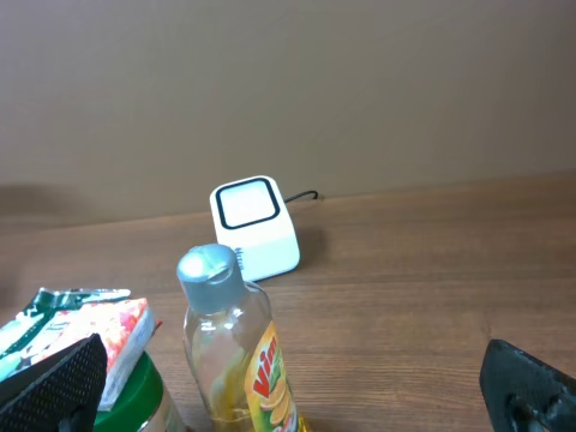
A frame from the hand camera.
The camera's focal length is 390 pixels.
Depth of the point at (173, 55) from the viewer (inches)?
About 22.2 inches.
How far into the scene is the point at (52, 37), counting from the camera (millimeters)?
Roughly 583 millimeters from the viewpoint.
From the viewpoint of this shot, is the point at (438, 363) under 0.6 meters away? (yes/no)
yes
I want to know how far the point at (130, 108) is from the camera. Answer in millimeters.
620 millimeters or so.
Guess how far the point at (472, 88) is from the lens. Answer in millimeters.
513 millimeters or so.
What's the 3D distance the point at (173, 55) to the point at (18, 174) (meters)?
It's about 0.405 meters.
